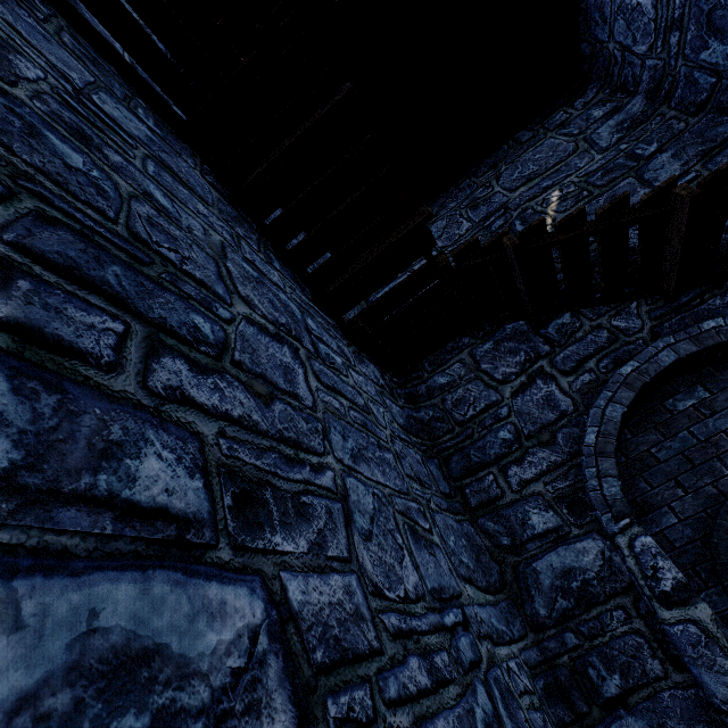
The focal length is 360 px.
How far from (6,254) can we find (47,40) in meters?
2.59

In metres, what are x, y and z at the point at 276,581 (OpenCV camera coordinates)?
(-0.35, 0.88, 1.48)

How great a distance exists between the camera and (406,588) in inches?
91.4

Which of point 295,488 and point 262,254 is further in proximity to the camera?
point 262,254

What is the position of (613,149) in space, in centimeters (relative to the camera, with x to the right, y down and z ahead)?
(404, -347, 589)

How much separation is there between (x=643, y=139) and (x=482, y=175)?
8.32 feet

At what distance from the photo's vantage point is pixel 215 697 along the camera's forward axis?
1040mm

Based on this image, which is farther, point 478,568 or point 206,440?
point 478,568

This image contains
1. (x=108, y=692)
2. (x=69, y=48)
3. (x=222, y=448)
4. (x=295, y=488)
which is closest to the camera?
(x=108, y=692)

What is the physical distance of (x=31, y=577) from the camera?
0.86 meters

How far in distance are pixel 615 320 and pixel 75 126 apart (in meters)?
5.68

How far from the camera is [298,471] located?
2080mm

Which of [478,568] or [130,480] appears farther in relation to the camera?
[478,568]

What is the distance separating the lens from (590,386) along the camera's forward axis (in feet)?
14.8

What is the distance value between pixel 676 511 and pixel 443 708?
3.64m

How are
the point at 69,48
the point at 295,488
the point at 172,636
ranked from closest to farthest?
the point at 172,636 → the point at 295,488 → the point at 69,48

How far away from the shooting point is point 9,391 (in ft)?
3.49

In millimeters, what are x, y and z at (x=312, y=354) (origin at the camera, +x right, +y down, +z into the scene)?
(-490, -92, 3447)

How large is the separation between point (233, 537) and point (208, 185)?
3709 mm

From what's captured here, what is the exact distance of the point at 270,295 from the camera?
11.3 feet

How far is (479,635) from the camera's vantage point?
284 centimetres

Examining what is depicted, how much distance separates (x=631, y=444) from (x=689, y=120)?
489 centimetres

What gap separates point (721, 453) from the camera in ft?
13.1
